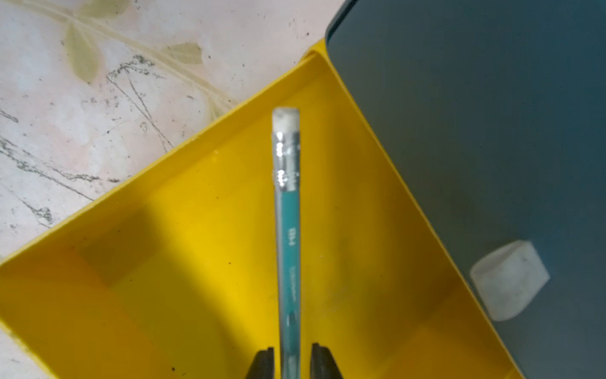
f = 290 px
Prompt: Does the teal pencil at 289,239 sit beyond the 13 cm mark from the camera? True or false?
Response: False

Prompt: Does the pulled-out yellow drawer at 69,306 sit beyond the 28 cm mark from the camera? True or false?
Response: False

Prompt: Does the point at 56,81 sit beyond the 10 cm mark from the camera? True or false?
Response: True

Prompt: Does the point at 107,111 sit beyond the 38 cm mark from the camera? True or false?
Response: False

Prompt: Does the point at 557,65 sit beyond the 4 cm mark from the camera? True or false?
Response: True

